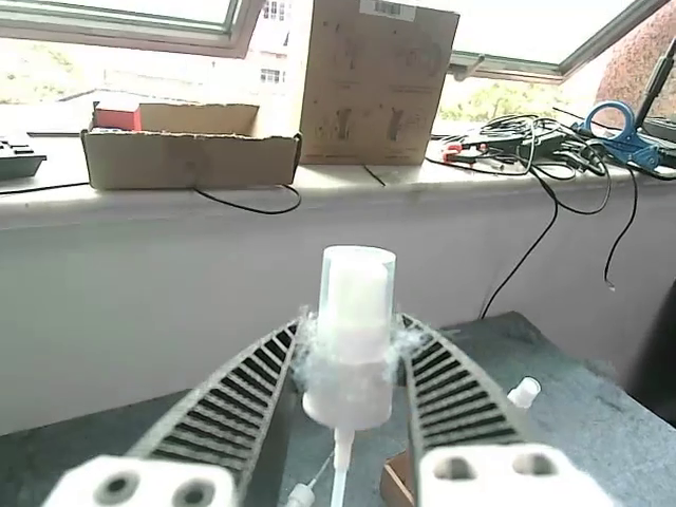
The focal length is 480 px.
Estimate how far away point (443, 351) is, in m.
0.114
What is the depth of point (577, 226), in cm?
86.4
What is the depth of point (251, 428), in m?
0.093
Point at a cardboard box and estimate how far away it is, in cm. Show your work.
Location: (212, 145)
Edge pixels: (84, 147), (298, 145)
Apparent span = sqrt((298 - 84)^2 + (147 - 145)^2) = 214 px
Actual span ≈ 18.6 cm
Depth = focal length * actual span / apparent span = 480 * 18.6 / 214 = 41.7 cm
